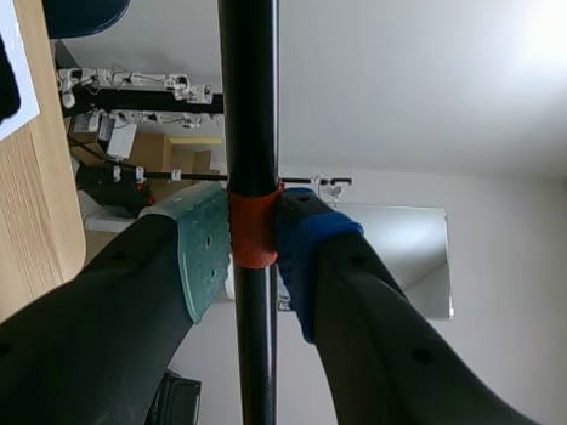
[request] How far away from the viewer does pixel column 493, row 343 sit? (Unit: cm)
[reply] Approx. 236 centimeters
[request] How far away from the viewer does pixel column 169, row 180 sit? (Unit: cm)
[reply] Approx. 243 centimeters
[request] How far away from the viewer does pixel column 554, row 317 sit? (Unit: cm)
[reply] Approx. 238 centimeters
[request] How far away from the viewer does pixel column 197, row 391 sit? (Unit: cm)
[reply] Approx. 217 centimeters
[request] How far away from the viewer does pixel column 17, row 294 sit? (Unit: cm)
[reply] Approx. 54 centimeters
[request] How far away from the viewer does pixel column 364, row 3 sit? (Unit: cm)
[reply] Approx. 154 centimeters
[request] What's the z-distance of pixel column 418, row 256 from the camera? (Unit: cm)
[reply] Approx. 252 centimeters
